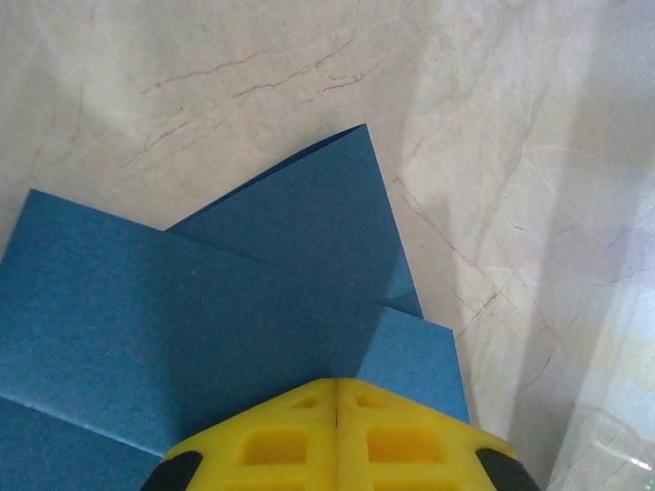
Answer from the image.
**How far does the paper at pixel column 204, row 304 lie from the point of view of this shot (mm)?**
around 70 mm

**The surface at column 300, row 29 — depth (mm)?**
around 78 mm

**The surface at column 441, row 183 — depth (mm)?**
around 109 mm

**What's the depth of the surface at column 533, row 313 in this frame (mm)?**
around 152 mm

